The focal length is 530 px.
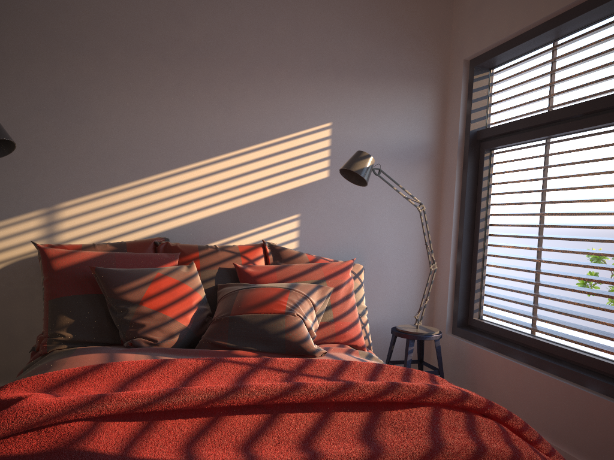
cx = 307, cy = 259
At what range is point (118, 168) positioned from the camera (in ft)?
11.0

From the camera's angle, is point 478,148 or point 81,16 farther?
point 478,148

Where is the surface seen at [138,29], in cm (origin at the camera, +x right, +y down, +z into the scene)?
(-105, -143, 331)

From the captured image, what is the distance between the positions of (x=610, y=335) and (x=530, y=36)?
1753 millimetres

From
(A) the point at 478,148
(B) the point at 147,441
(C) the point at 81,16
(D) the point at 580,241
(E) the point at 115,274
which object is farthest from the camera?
(A) the point at 478,148

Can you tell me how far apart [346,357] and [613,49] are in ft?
6.73

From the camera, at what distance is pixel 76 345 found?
2.59 m

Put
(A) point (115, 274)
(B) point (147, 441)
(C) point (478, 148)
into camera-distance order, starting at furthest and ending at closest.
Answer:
1. (C) point (478, 148)
2. (A) point (115, 274)
3. (B) point (147, 441)

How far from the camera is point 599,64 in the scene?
276 cm

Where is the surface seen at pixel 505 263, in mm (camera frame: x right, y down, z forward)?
(1294, 27, 3467)

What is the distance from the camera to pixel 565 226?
9.70 ft

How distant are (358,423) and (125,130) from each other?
97.7 inches

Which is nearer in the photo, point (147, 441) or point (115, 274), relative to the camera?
point (147, 441)

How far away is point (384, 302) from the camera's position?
12.8 ft

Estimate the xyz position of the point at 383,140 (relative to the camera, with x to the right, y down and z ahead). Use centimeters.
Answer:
(55, -85, 379)

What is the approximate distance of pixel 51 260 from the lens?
275cm

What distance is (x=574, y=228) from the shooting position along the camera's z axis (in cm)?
289

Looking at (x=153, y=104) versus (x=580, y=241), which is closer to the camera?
(x=580, y=241)

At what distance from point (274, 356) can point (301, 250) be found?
128cm

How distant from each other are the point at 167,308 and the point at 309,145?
160 cm

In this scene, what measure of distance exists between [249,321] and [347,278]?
79 cm

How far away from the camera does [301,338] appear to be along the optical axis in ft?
8.31

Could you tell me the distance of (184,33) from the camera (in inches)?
133
